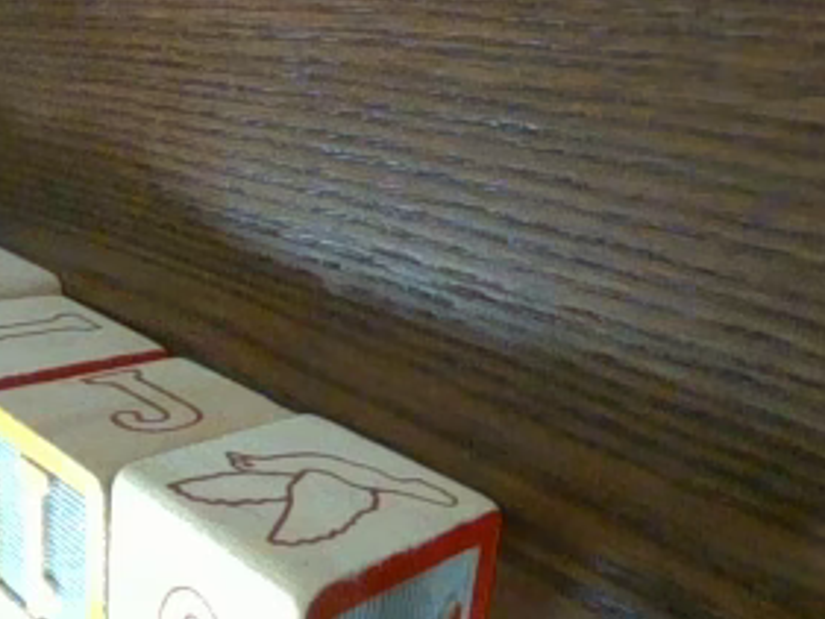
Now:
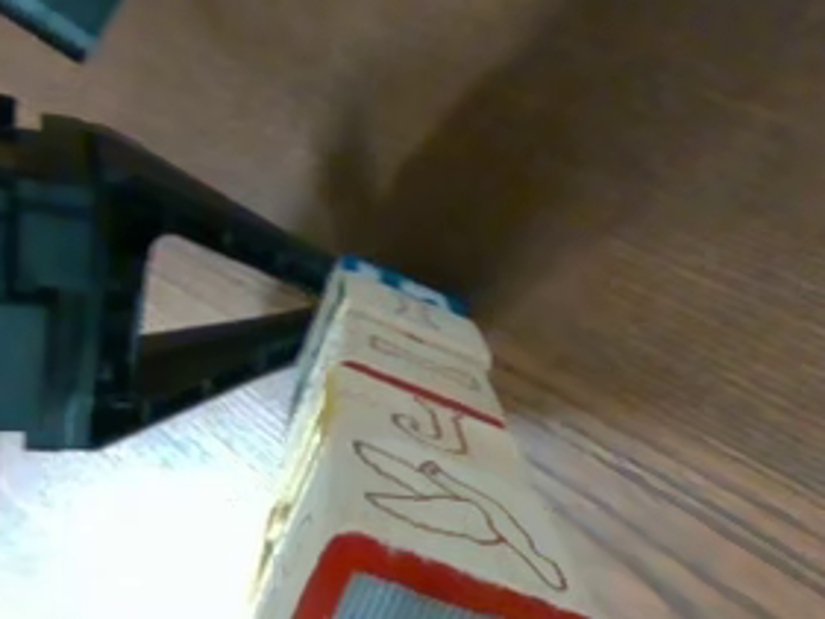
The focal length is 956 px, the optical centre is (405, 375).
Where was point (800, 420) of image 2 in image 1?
[88, 156]
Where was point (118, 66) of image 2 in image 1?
out of view
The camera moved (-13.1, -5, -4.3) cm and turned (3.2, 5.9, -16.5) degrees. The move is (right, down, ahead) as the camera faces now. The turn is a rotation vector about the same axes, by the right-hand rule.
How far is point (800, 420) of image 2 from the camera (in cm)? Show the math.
In image 1: (88, 156)
Lens distortion: small
Without the rotation = (88, 156) rotated by (-3.2, -5.9, 16.5) degrees = (52, 107)
Disparity in x = 52 - 800 = -748 px
Pixels from centre = 52 - 405 = -353 px
Depth = (focal length * move right - pixels from centre * move ahead) / disparity = (956 * (-13.1) - (-353) * (-4.3)) / (-748) = (-12523.6 - 1517.9) / (-748) = -14041.5 / (-748) = 18.8 cm
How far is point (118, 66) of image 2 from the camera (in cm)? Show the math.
In image 1: out of view, so can't triangulate
Depth by eye ~ 32.4 cm
